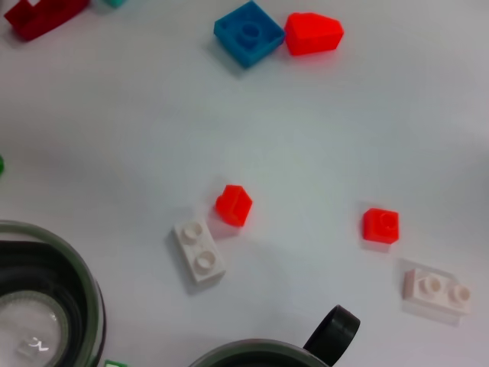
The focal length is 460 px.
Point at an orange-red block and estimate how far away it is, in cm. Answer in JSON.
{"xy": [311, 32], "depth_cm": 28.8}
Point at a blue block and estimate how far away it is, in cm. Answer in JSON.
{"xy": [248, 34], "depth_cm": 28.7}
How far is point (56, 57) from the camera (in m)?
0.27
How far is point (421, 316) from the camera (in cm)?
24.2
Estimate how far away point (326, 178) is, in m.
0.27
